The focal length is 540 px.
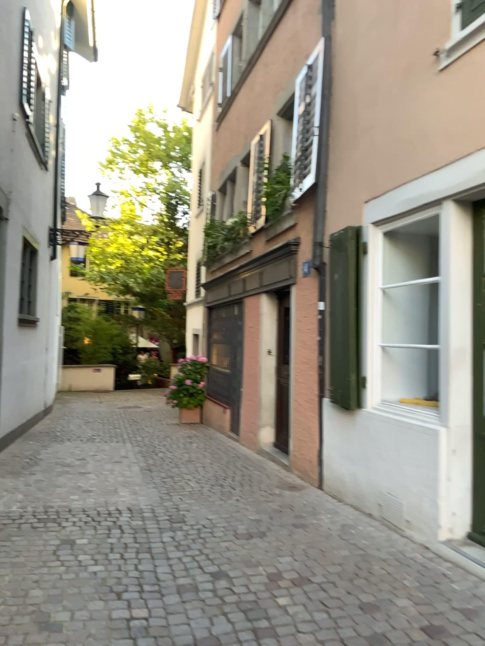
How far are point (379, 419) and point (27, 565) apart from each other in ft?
8.53

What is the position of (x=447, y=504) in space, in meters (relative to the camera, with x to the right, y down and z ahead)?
(1.33, 1.22, 3.48)

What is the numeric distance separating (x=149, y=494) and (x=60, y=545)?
129 centimetres

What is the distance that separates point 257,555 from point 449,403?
5.12ft

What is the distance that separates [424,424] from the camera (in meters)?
3.66

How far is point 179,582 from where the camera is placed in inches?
117

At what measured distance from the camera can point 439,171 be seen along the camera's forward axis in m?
3.54

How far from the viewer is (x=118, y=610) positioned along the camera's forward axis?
8.69 feet

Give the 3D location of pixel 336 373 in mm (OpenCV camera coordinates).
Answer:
(830, 506, 4715)

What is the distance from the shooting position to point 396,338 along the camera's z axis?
4453mm

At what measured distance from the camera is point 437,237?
4195 mm

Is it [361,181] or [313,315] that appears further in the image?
[313,315]

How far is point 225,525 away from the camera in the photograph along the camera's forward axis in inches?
156

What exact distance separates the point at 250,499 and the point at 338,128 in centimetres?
337

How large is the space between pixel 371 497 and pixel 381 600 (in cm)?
138

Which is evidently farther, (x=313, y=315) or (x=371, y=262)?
(x=313, y=315)

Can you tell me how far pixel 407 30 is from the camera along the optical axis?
157 inches

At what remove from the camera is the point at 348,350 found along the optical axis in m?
4.58

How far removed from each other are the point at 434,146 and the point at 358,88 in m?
1.30

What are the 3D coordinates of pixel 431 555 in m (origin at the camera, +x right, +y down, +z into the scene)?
(1.19, 1.49, 3.35)
